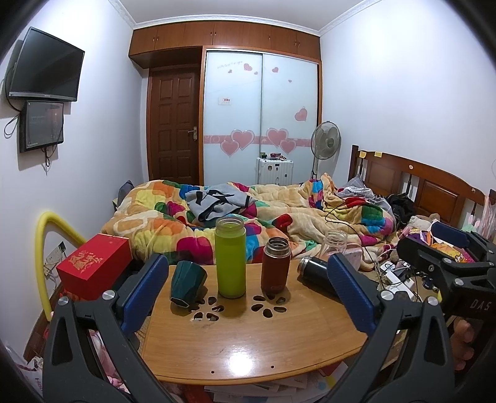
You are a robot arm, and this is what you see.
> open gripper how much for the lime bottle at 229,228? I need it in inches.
around 2.3in
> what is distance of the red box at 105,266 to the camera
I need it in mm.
around 429mm
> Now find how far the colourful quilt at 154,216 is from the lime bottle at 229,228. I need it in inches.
around 22.0in
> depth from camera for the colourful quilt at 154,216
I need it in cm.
around 75.8cm
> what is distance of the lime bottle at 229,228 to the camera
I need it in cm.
around 34.7cm
